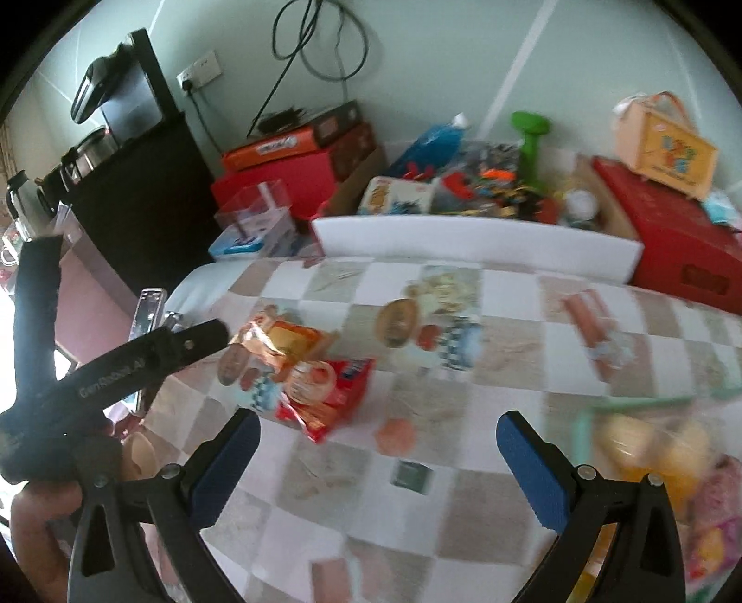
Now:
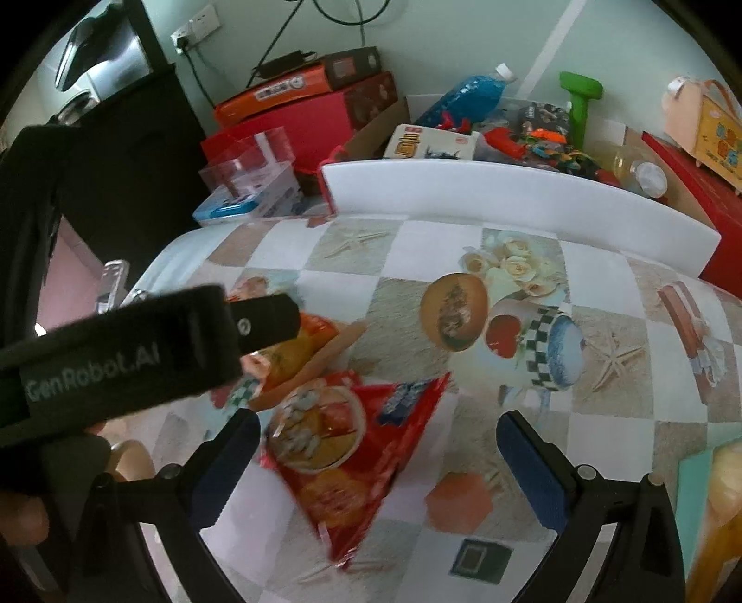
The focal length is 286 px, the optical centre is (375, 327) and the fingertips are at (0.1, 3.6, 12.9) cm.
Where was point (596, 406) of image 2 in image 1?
[491, 380]
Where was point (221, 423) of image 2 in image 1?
[247, 400]
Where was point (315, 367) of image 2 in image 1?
[310, 355]
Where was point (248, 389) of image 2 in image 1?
[266, 377]
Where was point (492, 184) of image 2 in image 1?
[434, 231]
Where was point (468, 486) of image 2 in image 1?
[401, 427]
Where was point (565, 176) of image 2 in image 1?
[490, 220]
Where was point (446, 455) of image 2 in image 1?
[387, 408]
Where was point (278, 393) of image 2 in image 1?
[289, 371]
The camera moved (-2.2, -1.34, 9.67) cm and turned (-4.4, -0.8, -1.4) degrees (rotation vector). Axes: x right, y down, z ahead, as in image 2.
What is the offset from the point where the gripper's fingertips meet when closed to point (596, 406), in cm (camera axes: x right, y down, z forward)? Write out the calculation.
Same point in image 1: (491, 380)
Lens distortion: too large to triangulate
Depth by eye ~ 11.1 cm
Right of the camera ~ 11.4 cm
Down from the camera ~ 4.1 cm
Offset = (right, down, depth) - fingertips = (11.4, 4.1, 11.1) - (0.1, 3.6, 12.9) = (11.3, 0.5, -1.8) cm
Would closing now pinch that exact spot? no
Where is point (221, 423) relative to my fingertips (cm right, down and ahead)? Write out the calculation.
Same point in image 1: (247, 400)
Lens distortion: too large to triangulate
Depth by eye ~ 15.1 cm
Right of the camera ~ -9.5 cm
Down from the camera ~ 5.9 cm
Offset = (right, down, depth) - fingertips = (-9.5, 5.9, 15.1) - (0.1, 3.6, 12.9) = (-9.6, 2.3, 2.2) cm
Would closing now pinch that exact spot? no
